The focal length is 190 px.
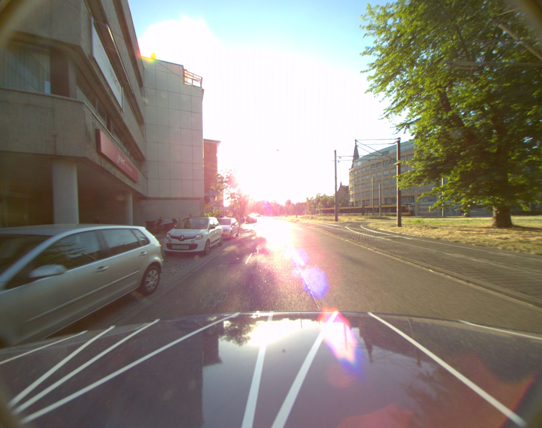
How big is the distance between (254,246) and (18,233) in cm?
1726

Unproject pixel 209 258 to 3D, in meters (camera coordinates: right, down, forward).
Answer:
(-2.53, 1.71, 7.65)

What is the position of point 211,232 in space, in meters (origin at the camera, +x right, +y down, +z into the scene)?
(-2.55, 0.69, 8.00)

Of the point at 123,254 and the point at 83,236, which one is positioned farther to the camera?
the point at 123,254

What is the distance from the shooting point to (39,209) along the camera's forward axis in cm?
1716

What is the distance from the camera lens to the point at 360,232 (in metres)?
14.8

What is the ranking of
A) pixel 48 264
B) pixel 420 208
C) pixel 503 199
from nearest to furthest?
pixel 48 264, pixel 503 199, pixel 420 208

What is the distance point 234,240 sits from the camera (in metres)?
12.9

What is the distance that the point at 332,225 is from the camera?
74.4ft

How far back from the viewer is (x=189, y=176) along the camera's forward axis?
70.9 ft

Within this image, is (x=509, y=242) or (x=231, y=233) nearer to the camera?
(x=509, y=242)

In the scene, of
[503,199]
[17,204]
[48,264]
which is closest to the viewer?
[48,264]

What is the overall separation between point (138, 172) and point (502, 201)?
24.6 meters

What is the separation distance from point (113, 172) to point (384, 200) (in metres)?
81.2

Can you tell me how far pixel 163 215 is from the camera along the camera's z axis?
67.3 ft

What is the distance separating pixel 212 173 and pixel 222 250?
48.1 meters

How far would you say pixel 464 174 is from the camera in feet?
35.0

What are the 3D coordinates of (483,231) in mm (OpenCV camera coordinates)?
(11456, 828, 10314)

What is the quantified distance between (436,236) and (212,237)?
11749mm

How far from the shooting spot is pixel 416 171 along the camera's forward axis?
1196cm

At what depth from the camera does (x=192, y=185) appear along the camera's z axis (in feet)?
71.1

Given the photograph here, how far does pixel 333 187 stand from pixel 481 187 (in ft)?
70.8

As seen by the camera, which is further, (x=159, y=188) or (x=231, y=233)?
(x=159, y=188)
